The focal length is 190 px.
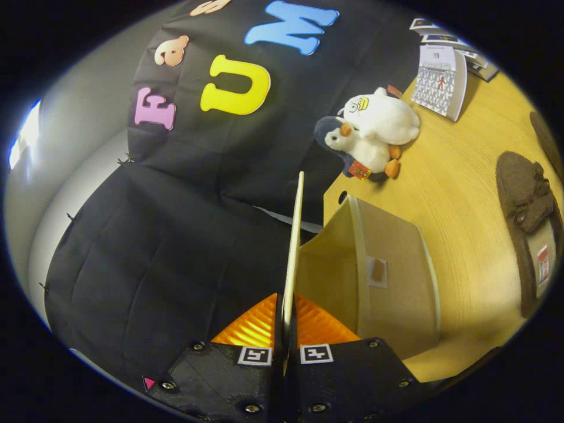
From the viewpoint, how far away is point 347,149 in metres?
0.43

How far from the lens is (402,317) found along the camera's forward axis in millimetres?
148

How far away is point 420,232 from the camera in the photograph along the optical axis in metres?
0.29

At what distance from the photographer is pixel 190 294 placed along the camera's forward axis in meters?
0.75

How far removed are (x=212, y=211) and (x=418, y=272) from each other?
101.4 centimetres

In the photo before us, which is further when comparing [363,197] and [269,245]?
[269,245]

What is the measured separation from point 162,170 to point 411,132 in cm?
134.4

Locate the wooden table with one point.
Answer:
(467, 194)

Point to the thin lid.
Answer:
(295, 235)

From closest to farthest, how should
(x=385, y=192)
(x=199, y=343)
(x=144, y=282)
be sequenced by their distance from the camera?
(x=199, y=343) → (x=385, y=192) → (x=144, y=282)

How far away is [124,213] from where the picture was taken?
854 mm

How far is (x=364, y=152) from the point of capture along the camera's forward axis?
0.42 m

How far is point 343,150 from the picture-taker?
44.1 centimetres

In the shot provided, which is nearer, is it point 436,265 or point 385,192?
point 436,265

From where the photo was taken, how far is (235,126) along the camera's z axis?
81.6cm

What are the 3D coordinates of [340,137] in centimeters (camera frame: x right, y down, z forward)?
(13.6, -20.2, 40.9)

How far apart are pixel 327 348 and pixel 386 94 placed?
57.7 centimetres

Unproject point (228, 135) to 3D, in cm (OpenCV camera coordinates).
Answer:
(-26.5, -43.1, 85.8)

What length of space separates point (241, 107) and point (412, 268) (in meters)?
0.90
